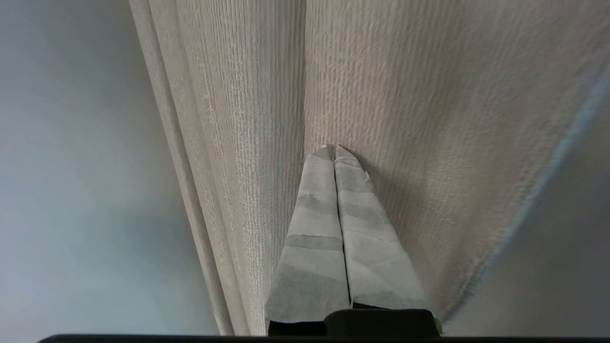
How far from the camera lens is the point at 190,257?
2.260ft
